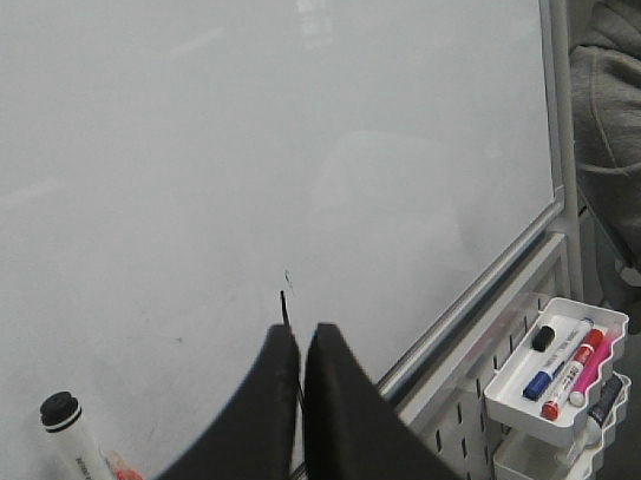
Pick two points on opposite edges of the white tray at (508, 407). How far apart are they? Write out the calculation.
Physical size ≈ 9.1 cm
Edges: (518, 345), (598, 388)
Apparent size = √((598 − 518)² + (388 − 345)²) = 91 px
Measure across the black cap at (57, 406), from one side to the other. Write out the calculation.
Physical size ≈ 1.2 cm
Edges: (52, 395), (64, 421)
Apparent size = √((64 − 52)² + (421 − 395)²) = 29 px
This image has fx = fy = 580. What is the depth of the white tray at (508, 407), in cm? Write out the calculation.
Depth = focal length × physical size / apparent size = 580 × 9.1 / 91 = 58.0 cm
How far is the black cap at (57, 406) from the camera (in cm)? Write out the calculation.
Depth = focal length × physical size / apparent size = 580 × 1.2 / 29 = 24.0 cm
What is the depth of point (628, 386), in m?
0.662
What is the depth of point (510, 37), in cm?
55.0
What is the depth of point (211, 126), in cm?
29.8
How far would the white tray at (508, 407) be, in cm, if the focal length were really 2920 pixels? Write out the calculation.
Depth = focal length × physical size / apparent size = 2920 × 9.1 / 91 = 292.0 cm
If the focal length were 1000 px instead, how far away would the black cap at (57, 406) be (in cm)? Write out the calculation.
Depth = focal length × physical size / apparent size = 1000 × 1.2 / 29 = 41.4 cm
